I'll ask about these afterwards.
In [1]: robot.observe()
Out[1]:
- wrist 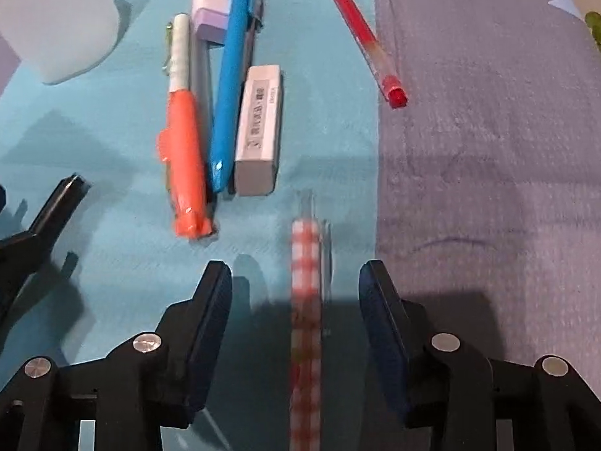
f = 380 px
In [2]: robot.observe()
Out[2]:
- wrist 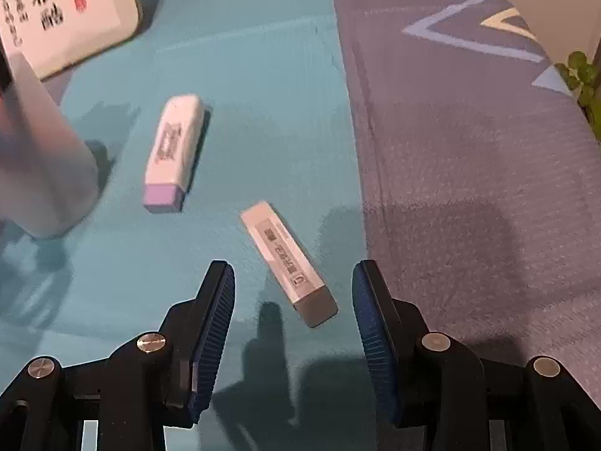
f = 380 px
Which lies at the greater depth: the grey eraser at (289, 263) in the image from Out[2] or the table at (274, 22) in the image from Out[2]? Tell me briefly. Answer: Looks like the table.
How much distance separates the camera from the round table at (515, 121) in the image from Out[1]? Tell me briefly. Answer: About 6.2 inches from the camera.
